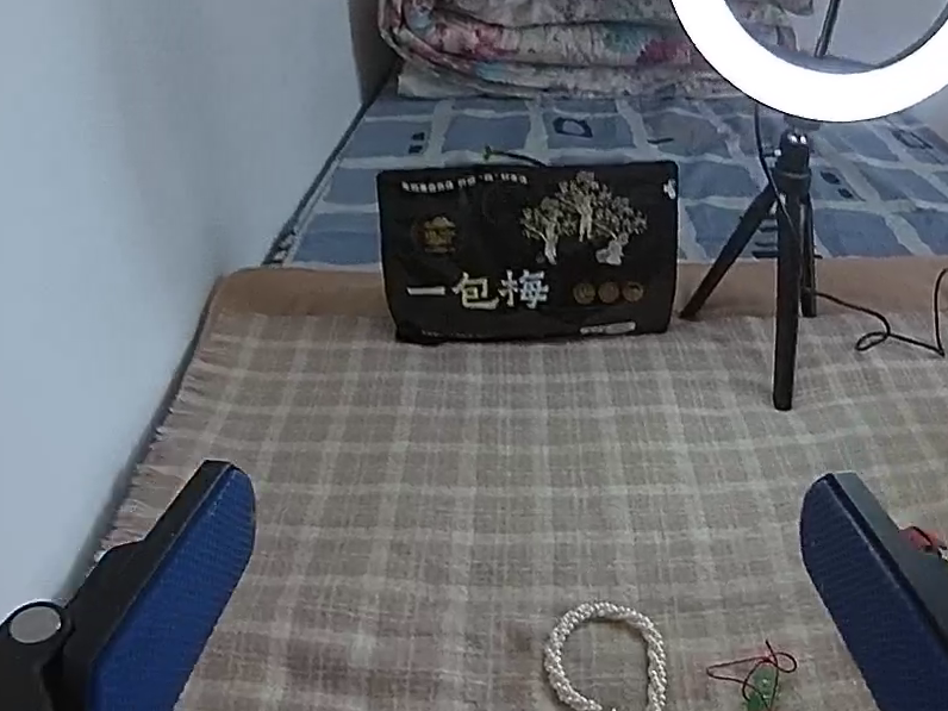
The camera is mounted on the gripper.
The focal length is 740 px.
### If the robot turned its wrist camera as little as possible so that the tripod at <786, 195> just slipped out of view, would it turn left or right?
left

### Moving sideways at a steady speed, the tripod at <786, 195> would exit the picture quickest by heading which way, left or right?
right

